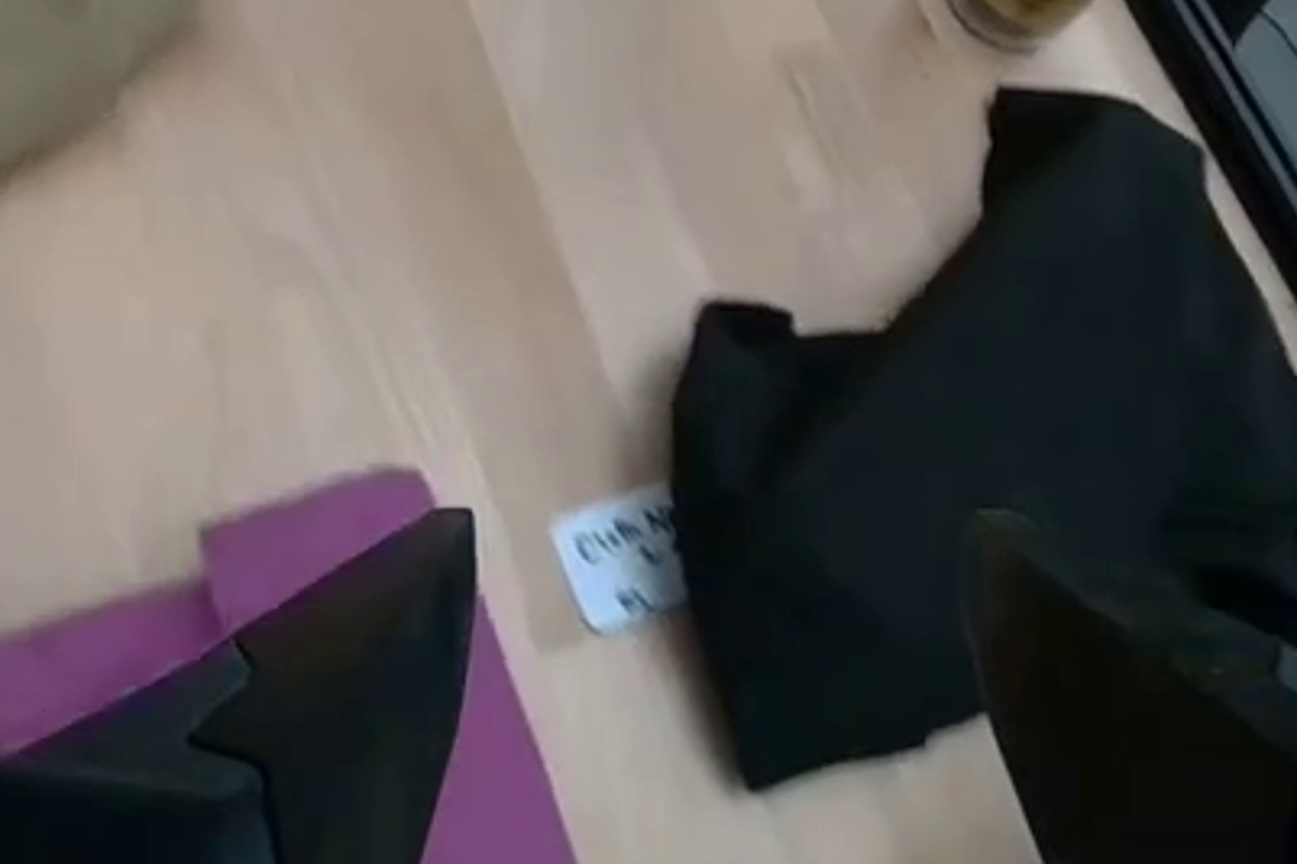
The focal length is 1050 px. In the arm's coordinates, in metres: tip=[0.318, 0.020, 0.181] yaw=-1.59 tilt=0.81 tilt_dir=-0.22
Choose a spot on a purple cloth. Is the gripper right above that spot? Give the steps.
Purple cloth: at (490, 833)
Going straight down, the gripper lands at: (522, 725)
Offset right in the picture: about -0.008 m
Offset up in the picture: about -0.025 m
Picture right, in the arm's axes = (cos(yaw), sin(yaw)) = (cos(-1.59), sin(-1.59)) = (-0.019, -1.000)
Picture up, in the arm's axes = (-sin(yaw), cos(yaw)) = (1.000, -0.019)
Move = offset right * picture right + offset up * picture up = -0.008 * (-0.019, -1.000) + (-0.025) * (1.000, -0.019) = (-0.025, 0.008) m
New position = tip + move = (0.318, 0.020) + (-0.025, 0.008) = (0.293, 0.028) m
Length of the move = sqrt((-0.025)^2 + 0.008^2) = 0.026 m
Lined up (within 0.02 m)? 0.026 >= 0.02, so no
